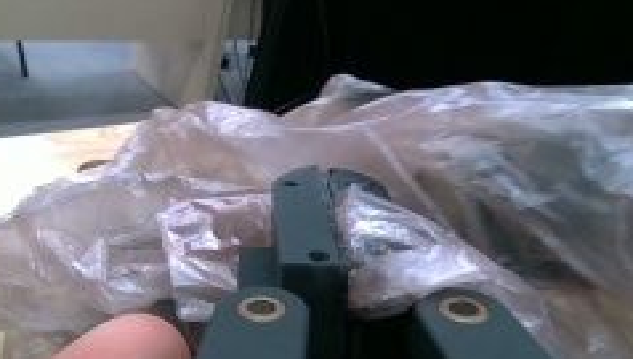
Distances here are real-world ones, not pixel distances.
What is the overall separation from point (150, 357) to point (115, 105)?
7.226 ft

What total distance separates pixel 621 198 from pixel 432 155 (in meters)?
0.036

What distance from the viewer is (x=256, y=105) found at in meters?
1.689

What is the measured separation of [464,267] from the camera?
8.8 cm

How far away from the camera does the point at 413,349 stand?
77mm

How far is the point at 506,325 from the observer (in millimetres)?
71

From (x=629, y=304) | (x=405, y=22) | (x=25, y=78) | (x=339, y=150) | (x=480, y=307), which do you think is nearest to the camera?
(x=480, y=307)

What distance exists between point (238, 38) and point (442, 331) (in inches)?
82.90

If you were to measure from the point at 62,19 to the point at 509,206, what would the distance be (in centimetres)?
174.6

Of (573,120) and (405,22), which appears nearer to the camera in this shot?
(573,120)

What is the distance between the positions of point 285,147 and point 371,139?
0.095ft

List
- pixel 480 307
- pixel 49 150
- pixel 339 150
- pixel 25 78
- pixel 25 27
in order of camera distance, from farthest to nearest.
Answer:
pixel 25 78 → pixel 25 27 → pixel 49 150 → pixel 339 150 → pixel 480 307

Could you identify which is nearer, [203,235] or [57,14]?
[203,235]

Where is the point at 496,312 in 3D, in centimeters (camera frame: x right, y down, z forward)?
(2.2, 1.7, 7.4)

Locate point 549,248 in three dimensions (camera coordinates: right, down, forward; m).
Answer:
(0.044, 0.013, 0.113)

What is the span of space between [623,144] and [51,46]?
270.1 centimetres

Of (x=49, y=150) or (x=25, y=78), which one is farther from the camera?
(x=25, y=78)

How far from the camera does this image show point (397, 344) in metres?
0.082

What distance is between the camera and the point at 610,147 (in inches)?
4.46

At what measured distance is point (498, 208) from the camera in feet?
0.381

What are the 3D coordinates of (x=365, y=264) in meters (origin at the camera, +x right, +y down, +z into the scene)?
(0.007, 0.013, 0.087)

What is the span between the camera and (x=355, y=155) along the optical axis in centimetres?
14.0

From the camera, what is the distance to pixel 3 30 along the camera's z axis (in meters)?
1.512
